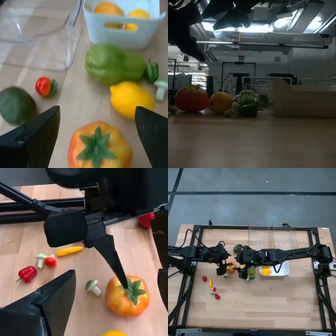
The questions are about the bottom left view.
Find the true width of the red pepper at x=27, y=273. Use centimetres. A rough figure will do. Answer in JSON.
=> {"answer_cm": 3}
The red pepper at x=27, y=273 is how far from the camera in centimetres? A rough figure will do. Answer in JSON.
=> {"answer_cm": 32}
